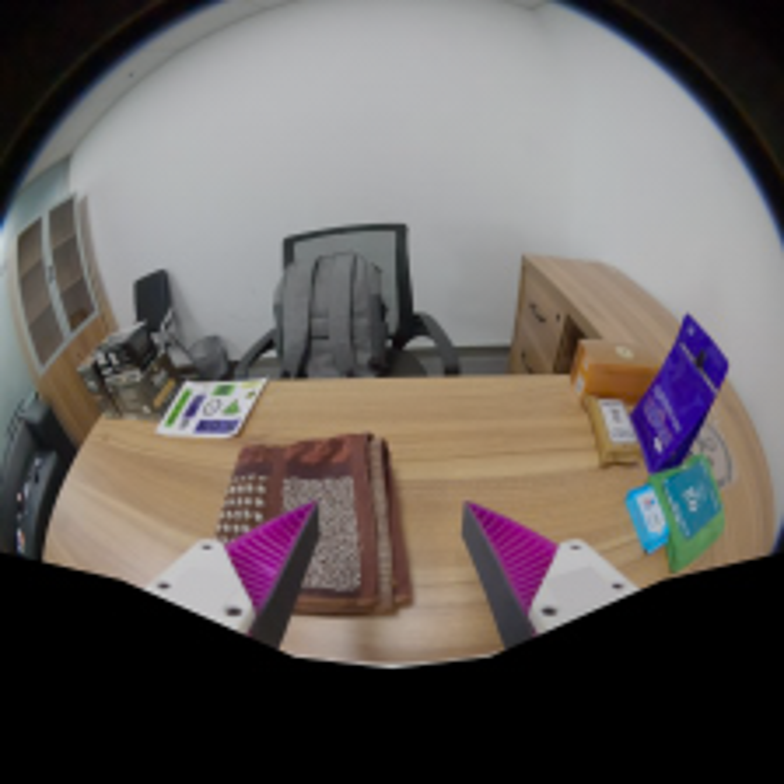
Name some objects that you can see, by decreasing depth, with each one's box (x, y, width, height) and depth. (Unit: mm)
- black mesh office chair: [133, 270, 98, 112]; 1369 mm
- black mesh office chair: [234, 224, 228, 154]; 884 mm
- wooden drawer cabinet: [508, 256, 87, 118]; 877 mm
- gray backpack: [273, 252, 115, 126]; 814 mm
- white green booklet: [158, 378, 108, 60]; 457 mm
- black box: [105, 354, 77, 66]; 396 mm
- orange cardboard box: [570, 340, 92, 62]; 359 mm
- brown patterned folded cloth: [217, 434, 196, 178]; 235 mm

